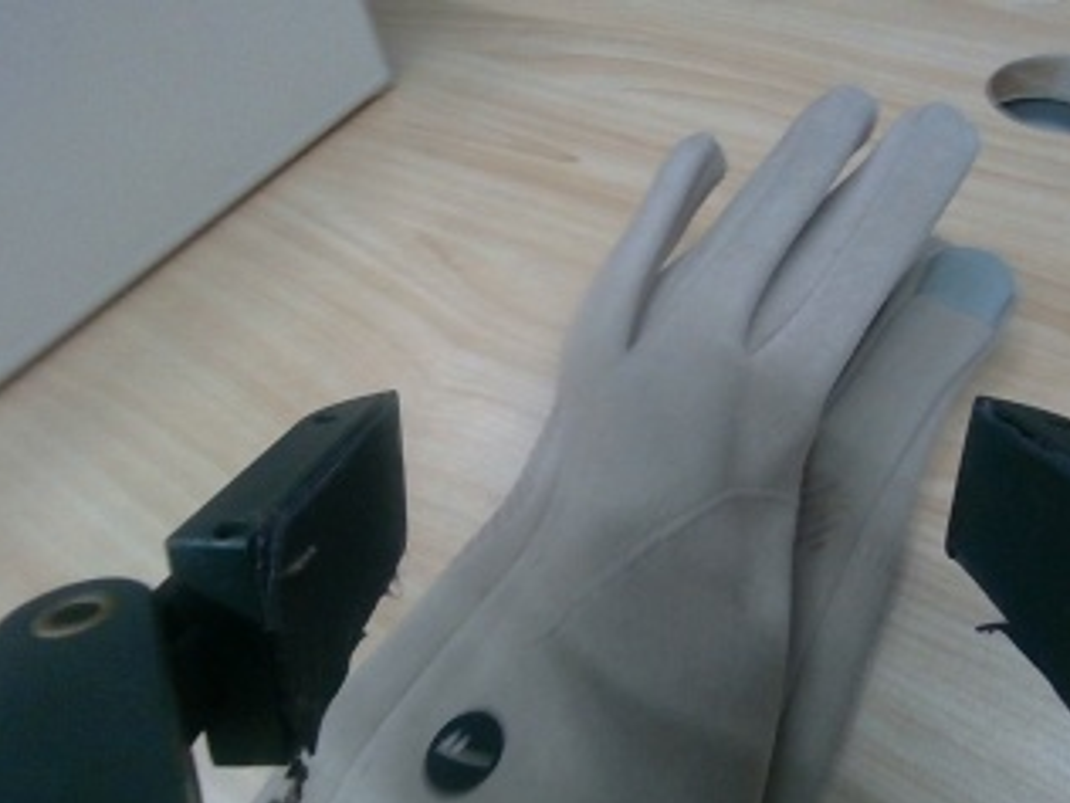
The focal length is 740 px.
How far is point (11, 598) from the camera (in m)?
0.184
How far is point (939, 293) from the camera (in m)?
0.181
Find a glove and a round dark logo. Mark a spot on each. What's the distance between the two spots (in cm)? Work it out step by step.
Glove: at (597, 628), depth ≈ 13.3 cm
Round dark logo: at (465, 753), depth ≈ 12.5 cm
Offset across the image ≈ 3.0 cm
Depth offset = 13.3 - 12.5 = 0.8 cm
Straight-line distance = √(offset across the image² + depth offset²) = √(3.0² + 0.8²) = 3.1 cm
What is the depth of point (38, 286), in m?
0.227
